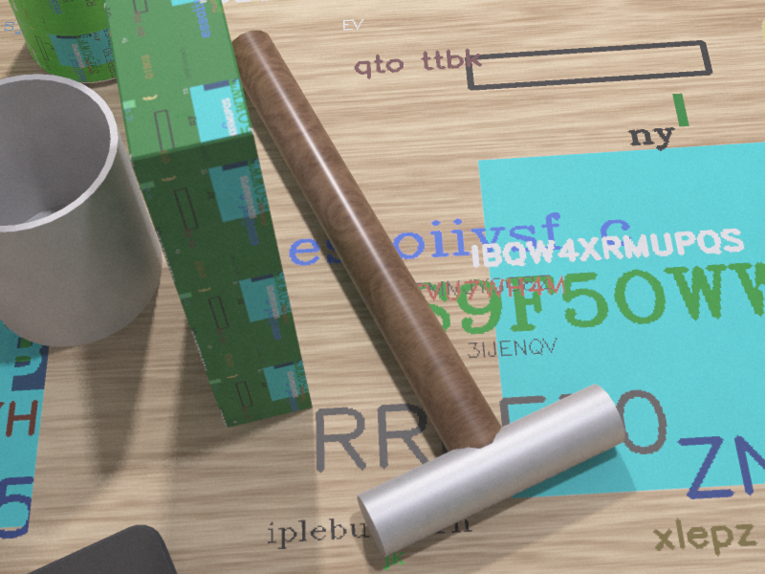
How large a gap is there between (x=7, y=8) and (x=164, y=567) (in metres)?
0.343

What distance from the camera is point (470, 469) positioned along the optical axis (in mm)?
501

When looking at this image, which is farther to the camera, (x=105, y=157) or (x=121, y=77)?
(x=105, y=157)

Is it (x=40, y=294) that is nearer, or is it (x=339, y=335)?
(x=40, y=294)

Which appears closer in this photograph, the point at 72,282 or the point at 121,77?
the point at 121,77

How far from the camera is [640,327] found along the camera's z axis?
1.844ft

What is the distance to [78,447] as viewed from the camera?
54.4 centimetres

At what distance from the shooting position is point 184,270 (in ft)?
1.443

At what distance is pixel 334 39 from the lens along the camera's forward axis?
2.176 ft

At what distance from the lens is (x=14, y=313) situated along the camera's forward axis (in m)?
0.553

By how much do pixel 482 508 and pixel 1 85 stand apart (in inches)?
10.61

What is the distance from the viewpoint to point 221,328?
47.7cm

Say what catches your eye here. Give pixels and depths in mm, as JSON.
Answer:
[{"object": "hammer", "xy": [418, 342], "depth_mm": 535}]

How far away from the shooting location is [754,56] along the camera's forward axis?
0.643 m

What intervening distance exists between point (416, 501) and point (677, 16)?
12.35 inches

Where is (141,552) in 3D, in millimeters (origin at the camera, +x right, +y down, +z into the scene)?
(-98, 108, 509)

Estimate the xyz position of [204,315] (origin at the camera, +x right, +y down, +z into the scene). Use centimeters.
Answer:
(-6.6, 1.0, 46.7)

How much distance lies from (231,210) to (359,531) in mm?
166
